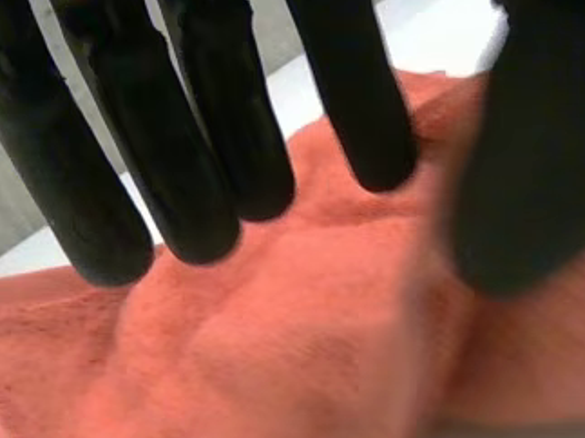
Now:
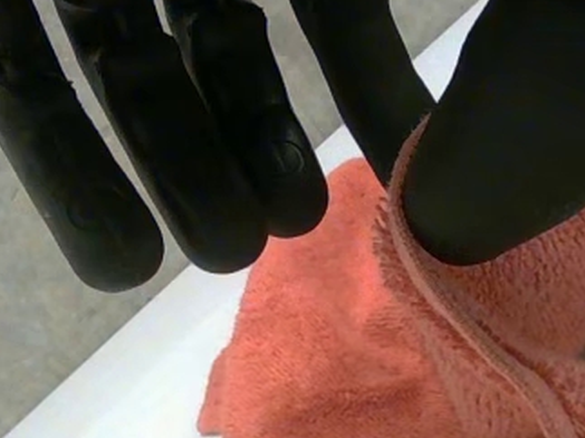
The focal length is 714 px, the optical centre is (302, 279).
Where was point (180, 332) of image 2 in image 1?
out of view
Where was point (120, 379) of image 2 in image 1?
out of view
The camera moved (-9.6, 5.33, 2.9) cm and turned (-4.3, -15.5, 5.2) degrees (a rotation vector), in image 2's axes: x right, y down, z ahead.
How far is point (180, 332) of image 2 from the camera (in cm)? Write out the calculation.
Match in image 1: out of view, so can't triangulate
Depth by eye ≈ 52.8 cm
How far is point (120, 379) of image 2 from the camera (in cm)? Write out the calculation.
Match in image 1: out of view, so can't triangulate
Depth by eye ≈ 53.5 cm
